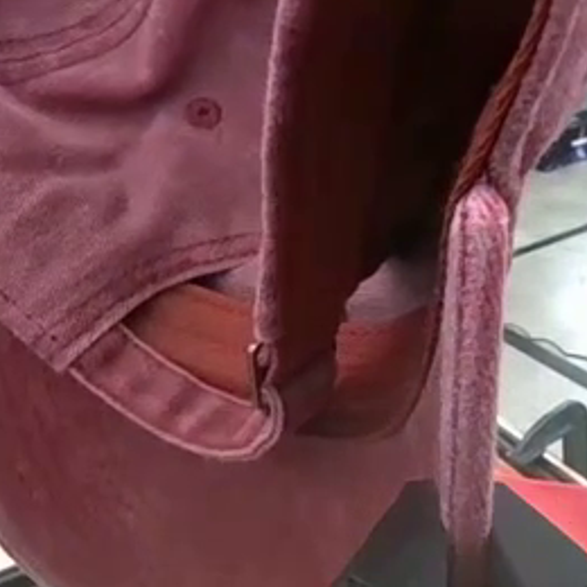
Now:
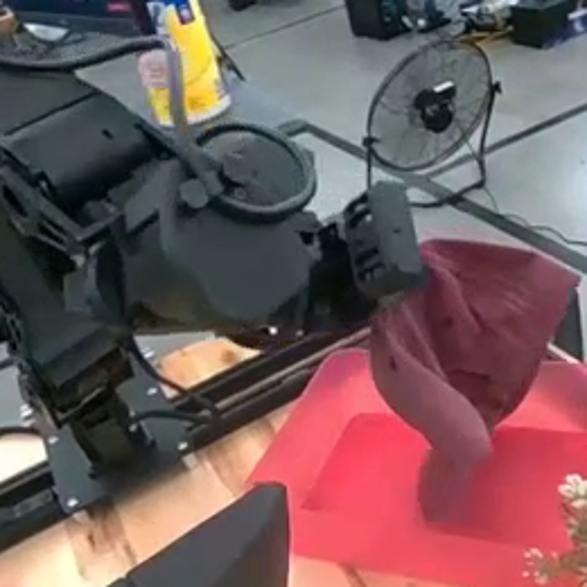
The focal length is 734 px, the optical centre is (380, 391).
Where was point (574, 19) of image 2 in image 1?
[577, 146]
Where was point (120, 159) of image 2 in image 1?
moved
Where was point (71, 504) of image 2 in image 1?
out of view
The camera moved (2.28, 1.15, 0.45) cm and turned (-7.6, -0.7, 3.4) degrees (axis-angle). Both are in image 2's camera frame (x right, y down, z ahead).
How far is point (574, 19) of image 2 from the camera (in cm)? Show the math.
In image 1: (577, 146)
Lens distortion: small
Without the rotation = (577, 146) rotated by (7.6, 0.7, -3.4) degrees = (579, 19)
Parallax in x = 579 - 574 = 5 px, too small to triangulate
Depth by eye ≈ 411.1 cm
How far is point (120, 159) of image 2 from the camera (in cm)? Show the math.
In image 1: it moved, so can't triangulate
Depth by eye ≈ 35.5 cm
